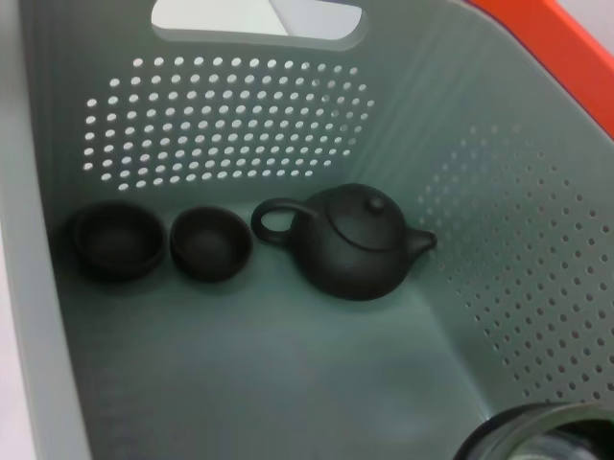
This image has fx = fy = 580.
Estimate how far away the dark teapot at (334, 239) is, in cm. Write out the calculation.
Real size ≈ 7.4 cm
Opposite edges: (304, 275), (377, 190)
Size in pixels = √((377 − 304)² + (275 − 190)²) = 112 px
Distance from the camera = focal length × real size / size in pixels = 580 × 7.4 / 112 = 38.3 cm
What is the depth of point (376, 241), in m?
0.360
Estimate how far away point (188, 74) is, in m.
0.295
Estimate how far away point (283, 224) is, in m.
0.398
